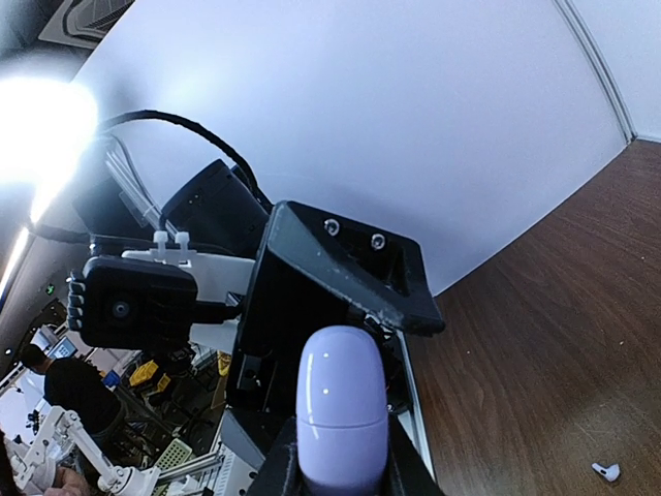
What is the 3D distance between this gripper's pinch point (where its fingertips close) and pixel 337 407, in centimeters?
3.3

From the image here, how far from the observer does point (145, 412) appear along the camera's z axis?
279.2 centimetres

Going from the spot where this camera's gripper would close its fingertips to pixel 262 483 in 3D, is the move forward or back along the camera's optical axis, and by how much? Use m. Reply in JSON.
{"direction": "back", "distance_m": 0.032}

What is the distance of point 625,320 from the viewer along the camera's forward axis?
1.112 ft

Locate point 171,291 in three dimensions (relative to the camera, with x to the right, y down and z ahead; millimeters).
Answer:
(-66, 18, 129)

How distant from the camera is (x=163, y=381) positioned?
104.12 inches

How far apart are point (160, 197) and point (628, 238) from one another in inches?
35.58

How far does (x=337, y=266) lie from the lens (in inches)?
4.16

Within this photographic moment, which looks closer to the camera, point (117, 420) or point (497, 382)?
point (497, 382)

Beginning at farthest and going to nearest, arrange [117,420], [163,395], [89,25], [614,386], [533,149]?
[163,395]
[117,420]
[89,25]
[533,149]
[614,386]

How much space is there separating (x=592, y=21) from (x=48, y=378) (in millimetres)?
3339

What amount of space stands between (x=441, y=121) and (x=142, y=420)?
11.818ft

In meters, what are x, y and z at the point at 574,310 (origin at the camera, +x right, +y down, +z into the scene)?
(0.346, 0.093, 0.420)

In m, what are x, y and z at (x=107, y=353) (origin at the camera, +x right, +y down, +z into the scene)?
(-2.374, 1.126, 3.006)

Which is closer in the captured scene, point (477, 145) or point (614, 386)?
point (614, 386)

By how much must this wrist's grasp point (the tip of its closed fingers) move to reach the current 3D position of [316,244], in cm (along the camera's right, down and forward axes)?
(-0.8, -5.5, 2.2)

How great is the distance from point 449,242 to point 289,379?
2.048 ft

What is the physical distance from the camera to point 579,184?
625 millimetres

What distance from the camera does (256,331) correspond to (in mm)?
148

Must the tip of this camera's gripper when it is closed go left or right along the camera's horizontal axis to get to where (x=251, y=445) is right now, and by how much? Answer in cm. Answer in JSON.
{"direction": "left", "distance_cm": 3.6}

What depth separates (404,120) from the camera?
64.5 cm

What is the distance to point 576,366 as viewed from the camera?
0.352 m

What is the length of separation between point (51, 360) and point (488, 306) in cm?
300.3

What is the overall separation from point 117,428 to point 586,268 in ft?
9.984

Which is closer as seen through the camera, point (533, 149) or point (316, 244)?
point (316, 244)

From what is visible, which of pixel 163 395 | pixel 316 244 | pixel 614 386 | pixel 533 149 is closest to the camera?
pixel 316 244

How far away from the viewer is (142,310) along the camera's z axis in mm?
123
